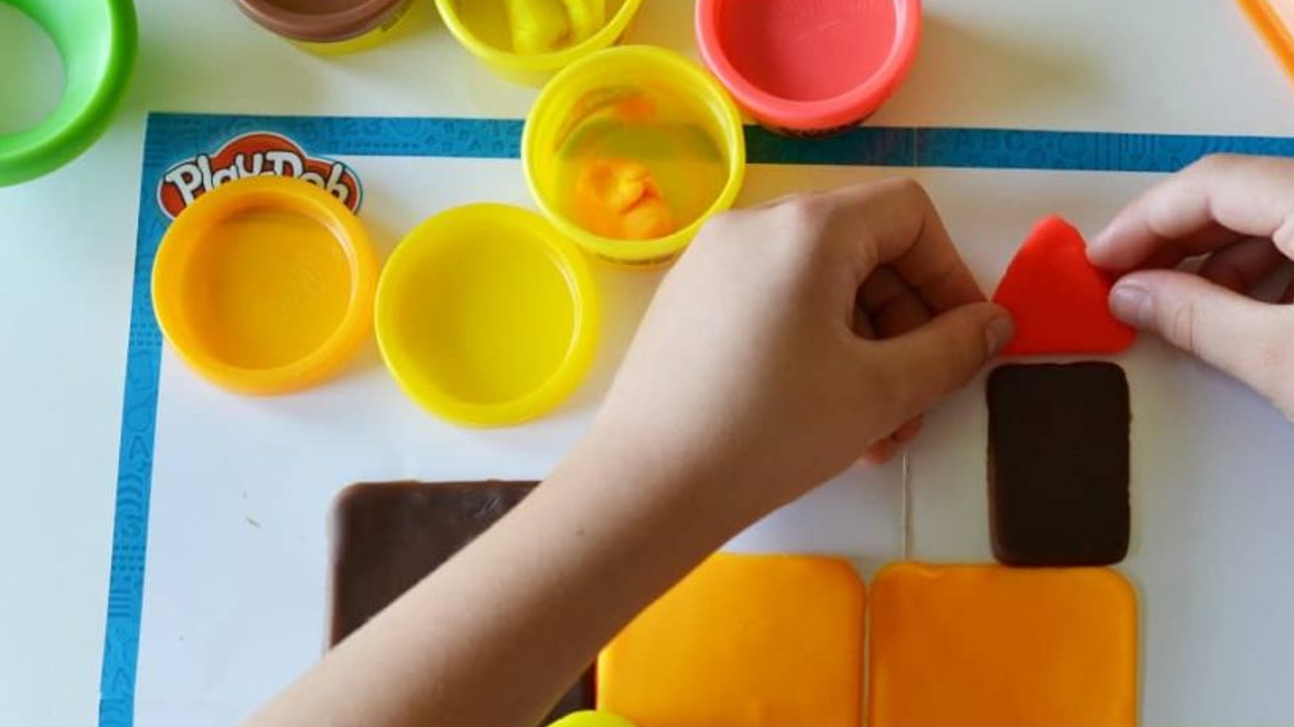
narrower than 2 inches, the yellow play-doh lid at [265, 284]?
No.
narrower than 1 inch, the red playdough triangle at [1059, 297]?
No.
